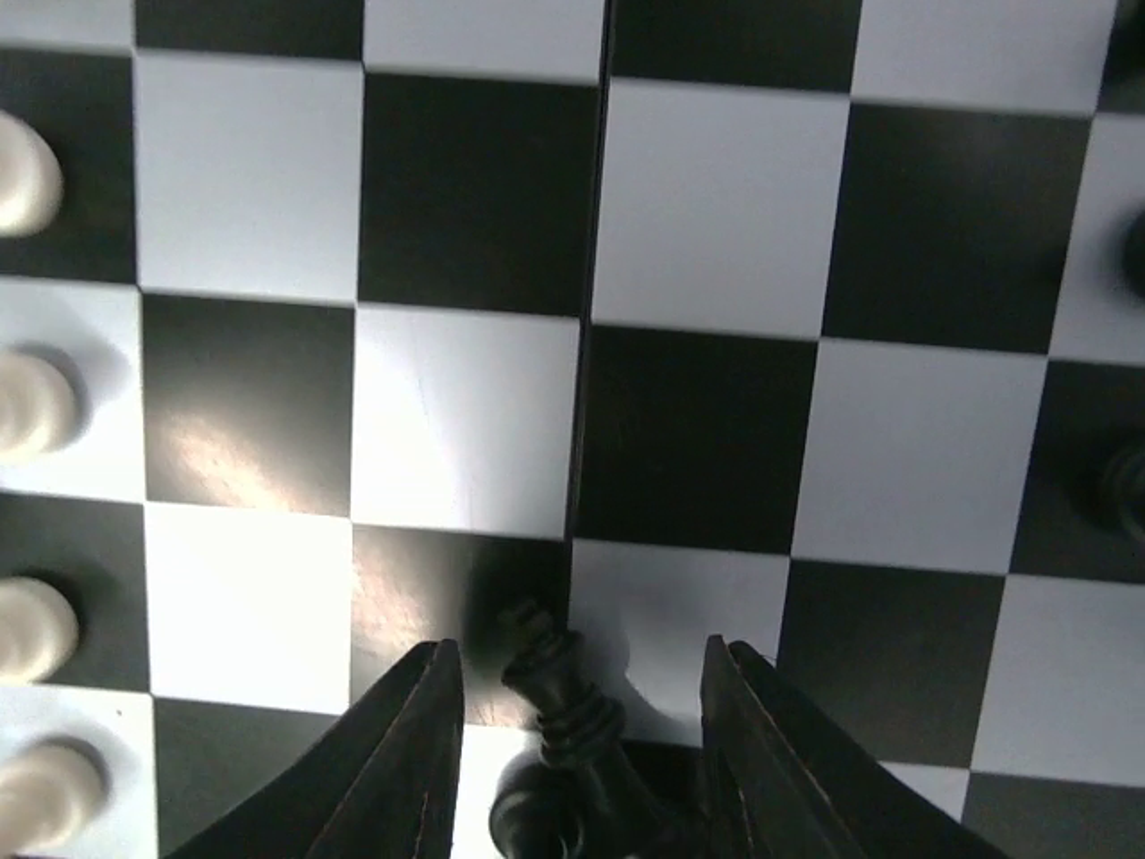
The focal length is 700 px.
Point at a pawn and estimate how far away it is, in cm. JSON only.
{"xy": [38, 618], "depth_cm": 10.3}
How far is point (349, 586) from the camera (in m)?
0.10
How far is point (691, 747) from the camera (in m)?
0.11
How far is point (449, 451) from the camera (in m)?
0.10
